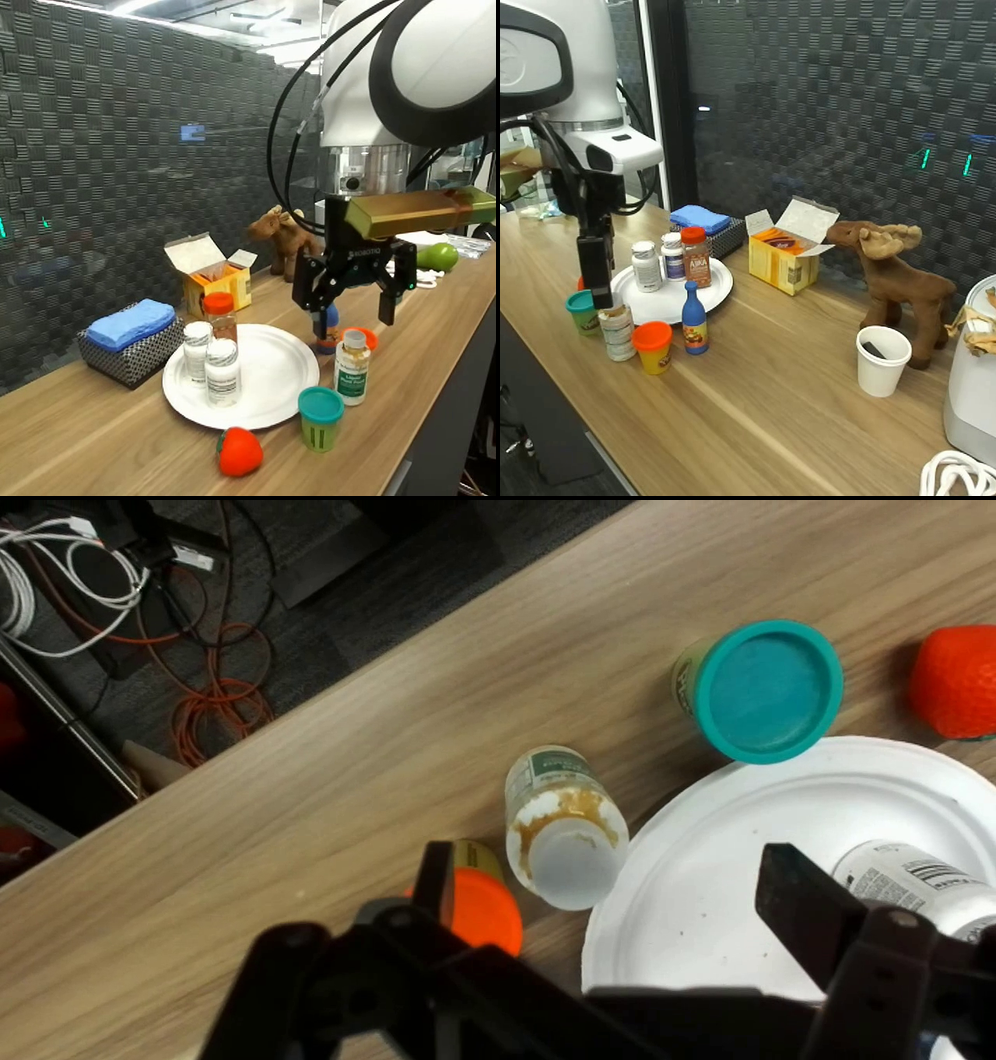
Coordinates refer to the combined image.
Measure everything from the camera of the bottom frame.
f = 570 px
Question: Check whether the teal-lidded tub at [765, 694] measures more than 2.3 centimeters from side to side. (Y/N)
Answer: Y

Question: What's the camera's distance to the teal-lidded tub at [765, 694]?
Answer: Approximately 0.21 meters.

